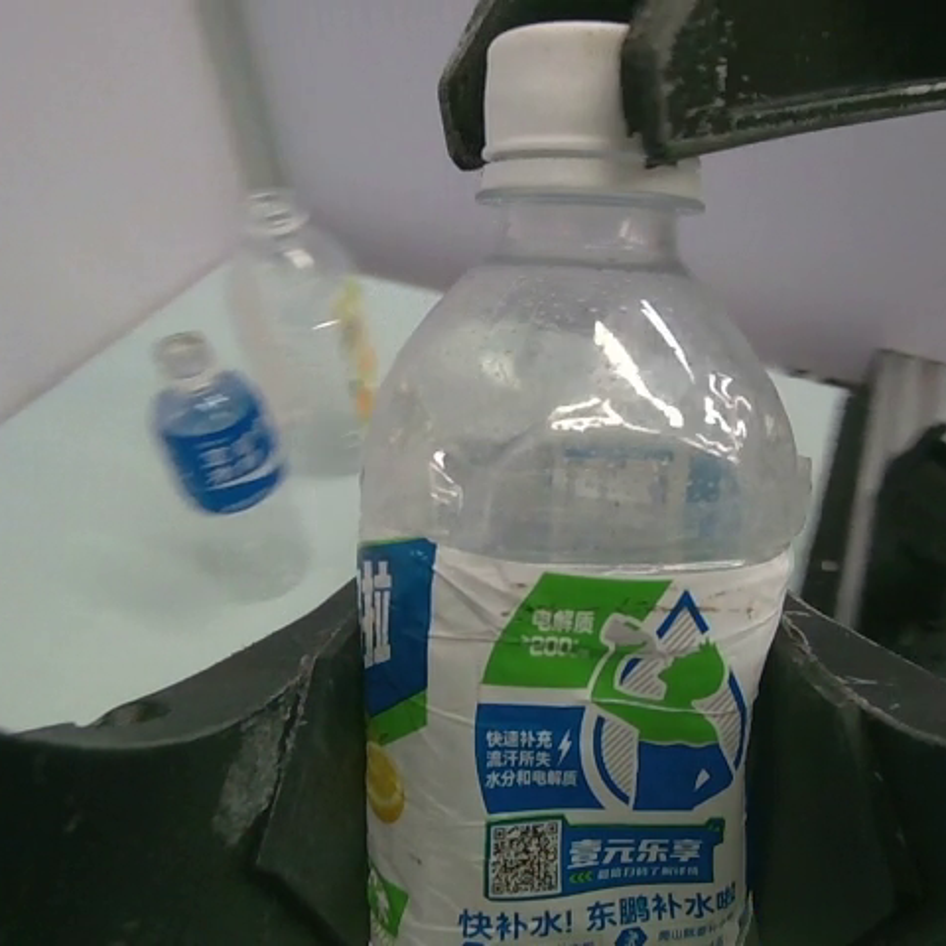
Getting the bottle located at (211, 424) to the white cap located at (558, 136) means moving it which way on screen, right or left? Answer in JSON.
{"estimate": "right"}
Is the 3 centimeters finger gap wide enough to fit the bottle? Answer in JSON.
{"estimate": false}
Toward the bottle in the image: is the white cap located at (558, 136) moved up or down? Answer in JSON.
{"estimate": "down"}
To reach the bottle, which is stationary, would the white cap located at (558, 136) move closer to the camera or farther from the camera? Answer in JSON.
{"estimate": "farther"}
